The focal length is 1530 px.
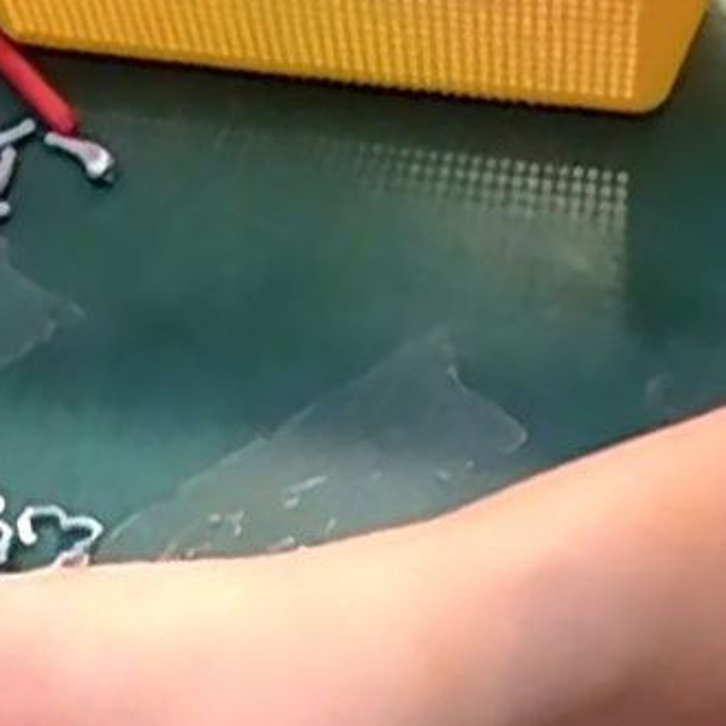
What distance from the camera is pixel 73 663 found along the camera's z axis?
202 millimetres

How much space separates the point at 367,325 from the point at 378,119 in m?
0.091

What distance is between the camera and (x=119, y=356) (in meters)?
0.393

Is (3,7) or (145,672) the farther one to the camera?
(3,7)

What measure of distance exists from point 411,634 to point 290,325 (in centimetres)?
19.5

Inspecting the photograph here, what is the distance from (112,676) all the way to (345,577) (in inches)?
1.49

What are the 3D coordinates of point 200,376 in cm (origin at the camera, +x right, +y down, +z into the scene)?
(-4.1, 0.3, 38.8)

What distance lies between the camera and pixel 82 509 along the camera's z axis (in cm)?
35.5

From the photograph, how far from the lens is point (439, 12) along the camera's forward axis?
426 mm

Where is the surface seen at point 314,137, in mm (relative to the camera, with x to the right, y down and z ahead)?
(-14, -68, 456)

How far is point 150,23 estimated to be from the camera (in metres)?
0.457

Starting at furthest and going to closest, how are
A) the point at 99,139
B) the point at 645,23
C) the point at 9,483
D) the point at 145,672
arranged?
the point at 99,139 > the point at 645,23 > the point at 9,483 > the point at 145,672

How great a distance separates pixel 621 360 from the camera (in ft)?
1.272

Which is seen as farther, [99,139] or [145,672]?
[99,139]

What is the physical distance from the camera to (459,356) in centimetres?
38.9

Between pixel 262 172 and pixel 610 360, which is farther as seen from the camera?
pixel 262 172

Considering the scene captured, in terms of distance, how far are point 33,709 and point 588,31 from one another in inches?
10.86

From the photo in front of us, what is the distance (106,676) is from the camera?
20.1cm

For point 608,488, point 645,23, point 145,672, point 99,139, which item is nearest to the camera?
point 145,672

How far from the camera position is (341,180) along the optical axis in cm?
43.8

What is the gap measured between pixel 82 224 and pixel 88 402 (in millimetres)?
68

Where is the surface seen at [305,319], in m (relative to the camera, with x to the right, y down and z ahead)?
(-0.015, -0.012, 0.404)
